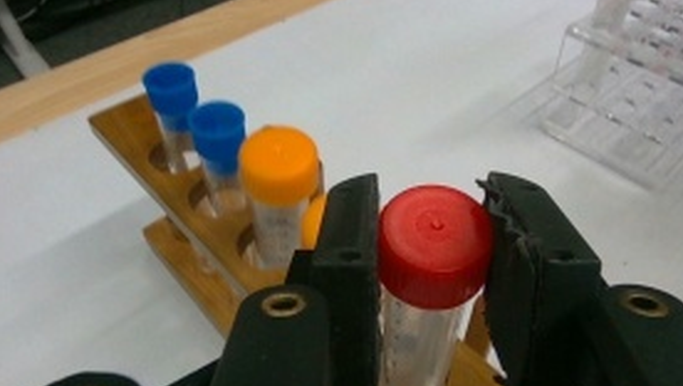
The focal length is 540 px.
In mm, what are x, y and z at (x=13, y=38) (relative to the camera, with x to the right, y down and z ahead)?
(-884, -419, 1525)

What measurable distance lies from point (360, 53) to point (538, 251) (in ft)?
1.168

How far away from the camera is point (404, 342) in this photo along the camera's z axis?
0.101 m

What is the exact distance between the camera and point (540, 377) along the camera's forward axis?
75 millimetres

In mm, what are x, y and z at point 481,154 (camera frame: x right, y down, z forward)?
(87, -24, 326)

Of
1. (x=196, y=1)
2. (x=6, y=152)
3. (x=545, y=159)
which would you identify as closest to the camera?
(x=545, y=159)

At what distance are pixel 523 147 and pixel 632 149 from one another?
65 mm

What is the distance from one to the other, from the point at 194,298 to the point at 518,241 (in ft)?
0.664

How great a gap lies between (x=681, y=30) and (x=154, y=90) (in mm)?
277

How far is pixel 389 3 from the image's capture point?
46.4 cm

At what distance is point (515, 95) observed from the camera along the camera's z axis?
1.198ft

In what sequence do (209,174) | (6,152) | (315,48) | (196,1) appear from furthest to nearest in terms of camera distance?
(196,1)
(315,48)
(6,152)
(209,174)

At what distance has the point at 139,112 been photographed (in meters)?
0.227

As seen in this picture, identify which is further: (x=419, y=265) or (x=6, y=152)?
(x=6, y=152)

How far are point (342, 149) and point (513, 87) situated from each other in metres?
0.134

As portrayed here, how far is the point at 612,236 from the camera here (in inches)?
10.83

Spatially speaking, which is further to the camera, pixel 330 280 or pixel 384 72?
pixel 384 72

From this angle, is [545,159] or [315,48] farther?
[315,48]

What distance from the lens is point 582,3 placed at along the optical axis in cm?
45.1

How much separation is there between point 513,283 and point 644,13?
0.292m

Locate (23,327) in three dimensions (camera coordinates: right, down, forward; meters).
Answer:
(-0.147, 0.063, 0.258)

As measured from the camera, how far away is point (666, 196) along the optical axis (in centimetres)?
29.2

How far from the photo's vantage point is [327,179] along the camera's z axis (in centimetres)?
31.7
